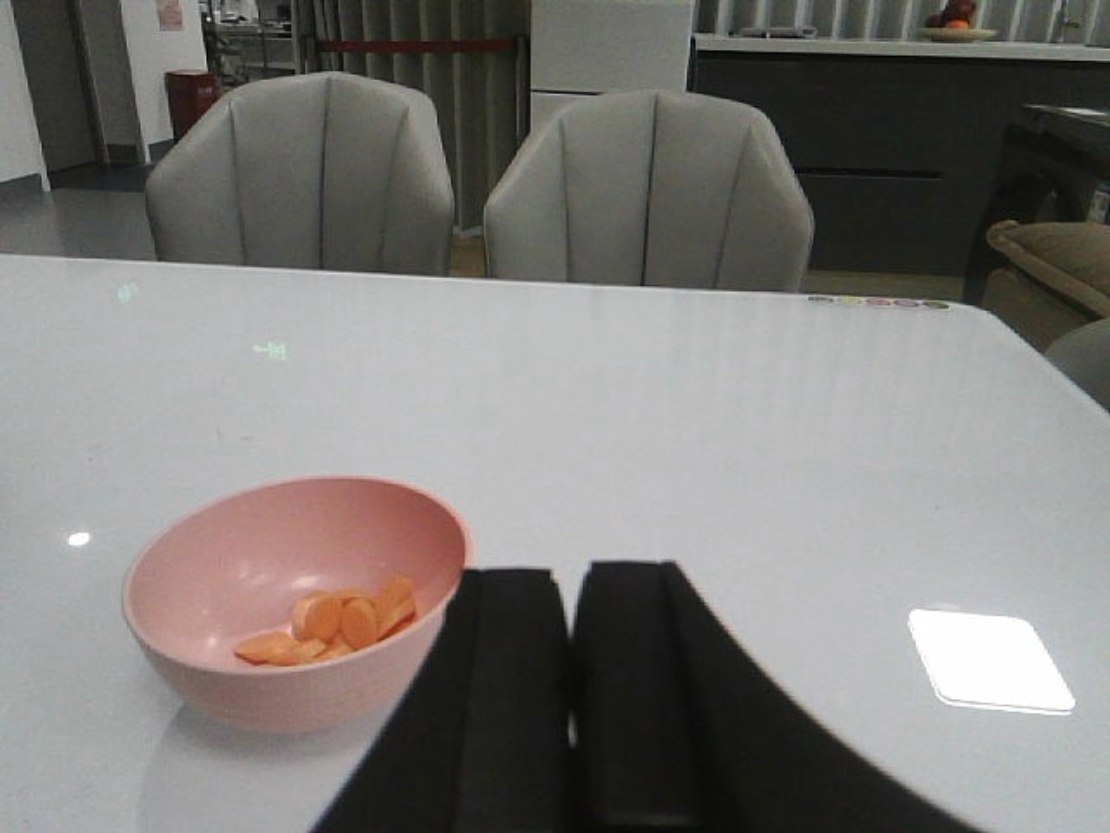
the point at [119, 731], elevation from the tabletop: 0.0 cm
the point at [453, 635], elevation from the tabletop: 20.1 cm
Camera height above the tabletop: 26.4 cm
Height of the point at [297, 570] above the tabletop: 1.8 cm
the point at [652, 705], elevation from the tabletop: 19.9 cm
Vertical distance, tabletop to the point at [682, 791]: 20.1 cm
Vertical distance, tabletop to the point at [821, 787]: 20.8 cm
